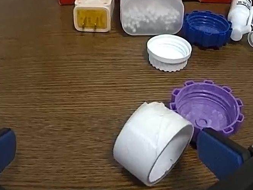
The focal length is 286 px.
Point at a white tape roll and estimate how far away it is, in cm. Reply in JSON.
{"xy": [152, 153], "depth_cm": 14.2}
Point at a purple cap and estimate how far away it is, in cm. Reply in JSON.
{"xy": [206, 112], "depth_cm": 20.4}
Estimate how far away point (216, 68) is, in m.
0.26
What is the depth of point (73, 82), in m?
0.25
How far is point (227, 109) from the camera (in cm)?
19.9
